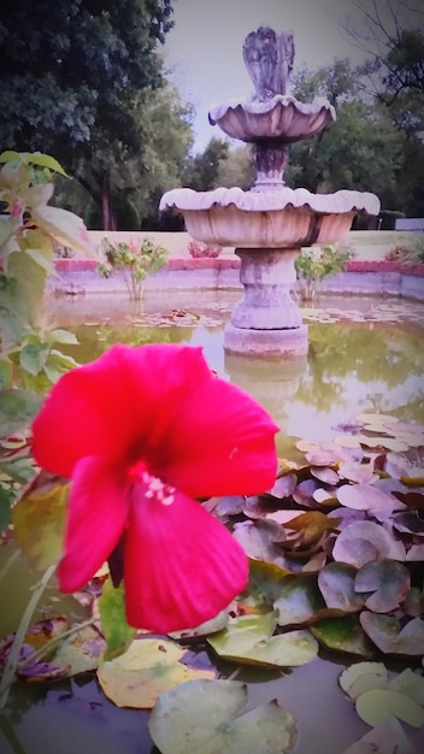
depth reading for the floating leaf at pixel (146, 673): 1.6 m
